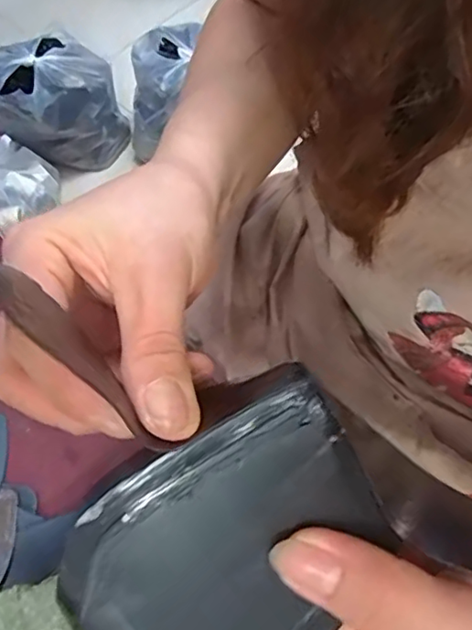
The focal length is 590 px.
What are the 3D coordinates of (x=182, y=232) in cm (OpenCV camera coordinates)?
(-1.9, -2.9, 20.2)

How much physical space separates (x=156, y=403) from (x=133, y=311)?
0.105ft

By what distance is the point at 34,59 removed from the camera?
1.220m

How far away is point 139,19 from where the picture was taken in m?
1.913

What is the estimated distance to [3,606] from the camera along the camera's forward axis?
0.973 feet

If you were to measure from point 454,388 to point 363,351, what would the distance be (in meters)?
0.062

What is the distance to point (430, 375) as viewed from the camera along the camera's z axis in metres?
0.309

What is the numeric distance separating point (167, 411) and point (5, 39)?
2.217m

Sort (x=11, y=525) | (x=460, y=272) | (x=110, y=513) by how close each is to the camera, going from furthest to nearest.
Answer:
(x=11, y=525), (x=460, y=272), (x=110, y=513)

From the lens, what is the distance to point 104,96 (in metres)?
1.263

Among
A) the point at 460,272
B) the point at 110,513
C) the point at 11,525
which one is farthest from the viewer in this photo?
the point at 11,525

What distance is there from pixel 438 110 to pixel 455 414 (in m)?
0.198

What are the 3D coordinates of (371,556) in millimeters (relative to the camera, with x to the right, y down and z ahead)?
(37, 68, 178)

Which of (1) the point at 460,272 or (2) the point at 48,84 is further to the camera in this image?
(2) the point at 48,84

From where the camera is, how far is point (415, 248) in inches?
10.74

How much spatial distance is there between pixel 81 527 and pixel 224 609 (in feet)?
0.163

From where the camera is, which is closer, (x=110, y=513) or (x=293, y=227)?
(x=110, y=513)

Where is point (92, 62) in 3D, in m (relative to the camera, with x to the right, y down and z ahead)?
(-0.328, -0.579, 1.288)

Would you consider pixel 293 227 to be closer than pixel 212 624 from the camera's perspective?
No

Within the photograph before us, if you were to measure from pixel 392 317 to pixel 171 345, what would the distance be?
143 millimetres

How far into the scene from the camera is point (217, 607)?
0.601ft

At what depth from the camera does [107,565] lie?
17.8 cm

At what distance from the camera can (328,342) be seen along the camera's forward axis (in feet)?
1.283
